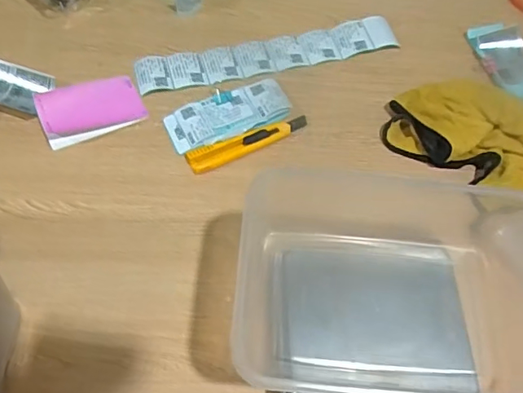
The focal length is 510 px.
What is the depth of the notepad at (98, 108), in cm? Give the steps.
Opposite edges: (39, 123), (138, 91)
Actual span ≈ 13.4 cm
Span in pixels = sqrt((138 - 39)^2 + (123 - 91)^2) = 104 px
Distance = focal length * actual span / span in pixels = 510 * 13.4 / 104 = 65.7 cm
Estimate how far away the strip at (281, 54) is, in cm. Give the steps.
Opposite edges: (134, 78), (393, 32)
Actual span ≈ 37.6 cm
Span in pixels = sqrt((393 - 134)^2 + (78 - 32)^2) = 263 px
Distance = focal length * actual span / span in pixels = 510 * 37.6 / 263 = 72.9 cm
